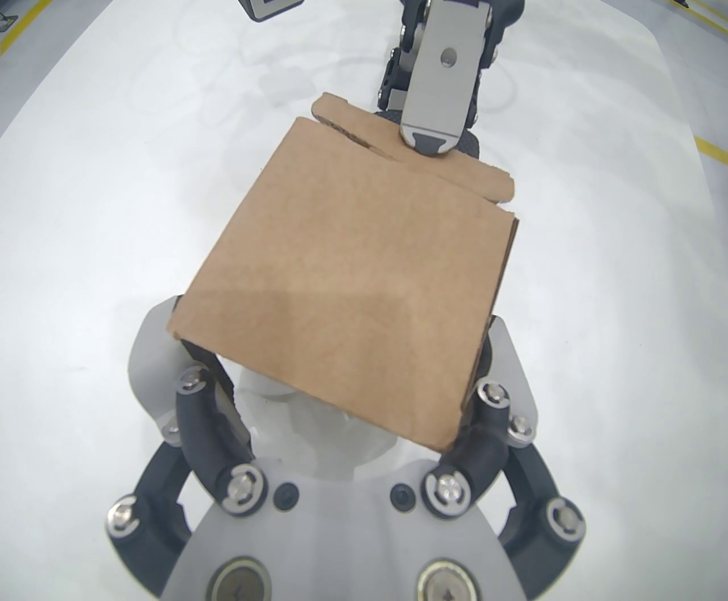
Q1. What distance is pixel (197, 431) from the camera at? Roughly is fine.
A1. around 7 centimetres

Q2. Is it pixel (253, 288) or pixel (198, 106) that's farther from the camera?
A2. pixel (198, 106)

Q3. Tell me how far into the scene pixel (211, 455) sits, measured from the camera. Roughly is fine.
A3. around 7 centimetres

